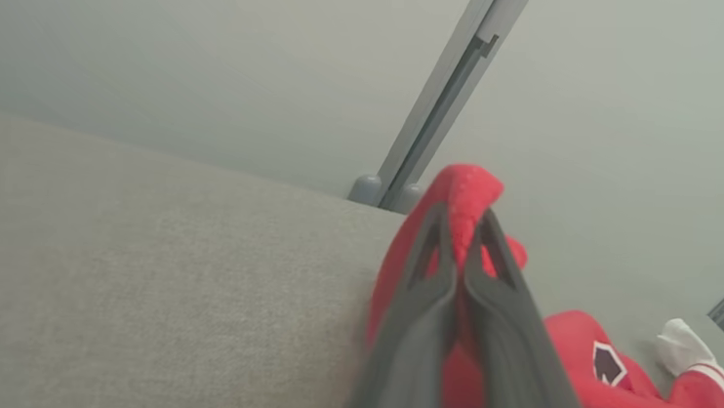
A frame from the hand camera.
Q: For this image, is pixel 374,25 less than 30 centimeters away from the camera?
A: Nope
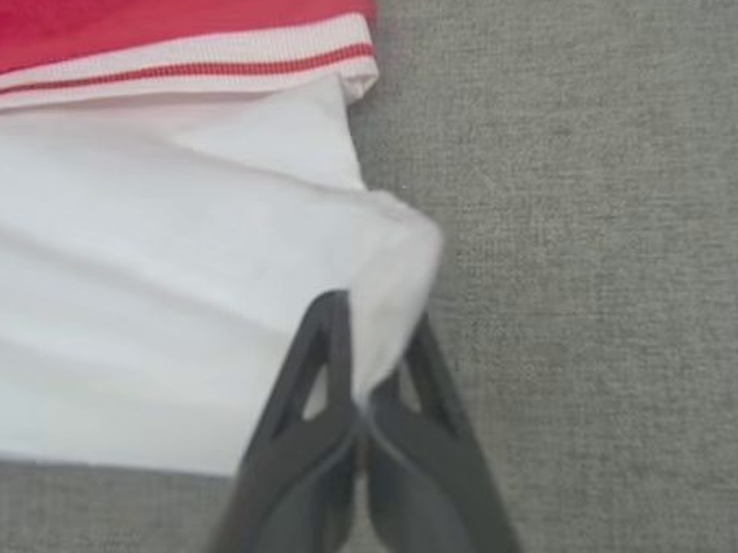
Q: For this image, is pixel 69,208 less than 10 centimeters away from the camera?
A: Nope
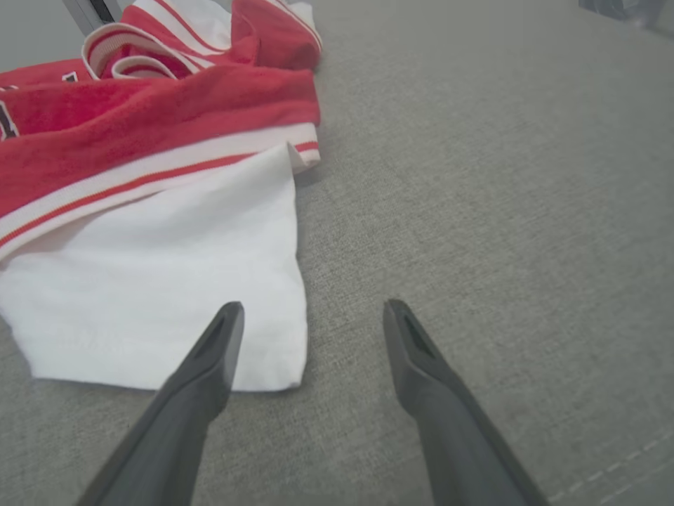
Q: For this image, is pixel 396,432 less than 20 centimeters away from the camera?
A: Yep
